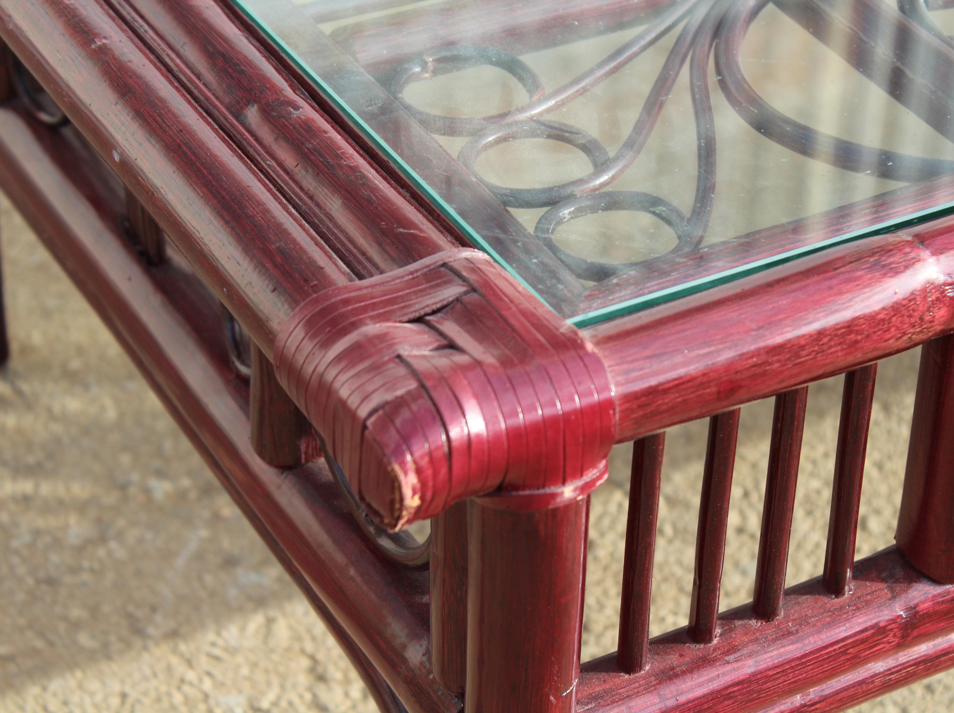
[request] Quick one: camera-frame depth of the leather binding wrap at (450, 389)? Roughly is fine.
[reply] 41 cm
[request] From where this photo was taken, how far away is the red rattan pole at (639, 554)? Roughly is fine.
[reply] 50 cm
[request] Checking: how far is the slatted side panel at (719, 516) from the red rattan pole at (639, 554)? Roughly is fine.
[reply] 3 cm
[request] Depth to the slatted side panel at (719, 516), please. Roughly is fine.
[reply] 51 cm
